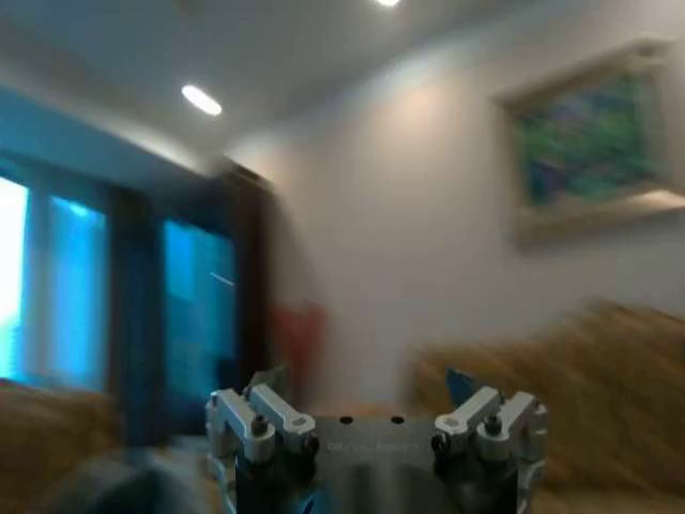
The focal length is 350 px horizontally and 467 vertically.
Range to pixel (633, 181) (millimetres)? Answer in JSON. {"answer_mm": 1256}
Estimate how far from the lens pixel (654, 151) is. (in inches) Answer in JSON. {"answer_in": 48.5}
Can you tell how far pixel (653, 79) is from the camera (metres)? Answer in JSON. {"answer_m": 1.247}
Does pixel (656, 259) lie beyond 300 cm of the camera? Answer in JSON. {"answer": false}
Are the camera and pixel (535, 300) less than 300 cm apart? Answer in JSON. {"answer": true}
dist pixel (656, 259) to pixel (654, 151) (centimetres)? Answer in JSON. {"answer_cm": 29.4}
